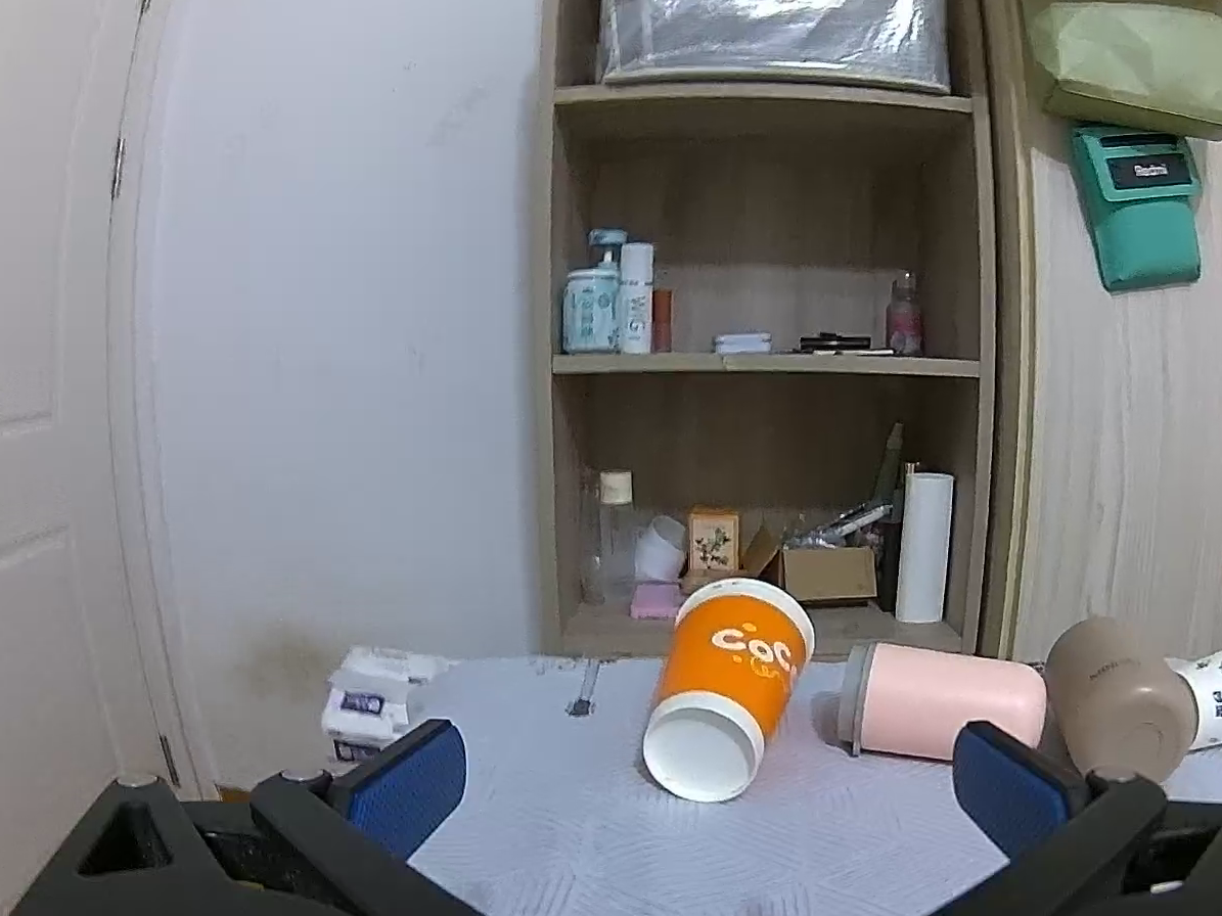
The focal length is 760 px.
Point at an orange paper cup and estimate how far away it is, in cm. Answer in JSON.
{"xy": [728, 696], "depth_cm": 36.8}
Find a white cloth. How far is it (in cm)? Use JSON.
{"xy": [692, 839], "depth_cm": 33.8}
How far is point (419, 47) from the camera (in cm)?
98.3
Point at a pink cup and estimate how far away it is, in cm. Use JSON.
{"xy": [948, 701], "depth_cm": 39.0}
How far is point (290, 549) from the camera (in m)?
1.18
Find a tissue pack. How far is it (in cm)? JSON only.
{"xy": [375, 701], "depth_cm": 92.8}
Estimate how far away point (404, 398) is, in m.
1.12
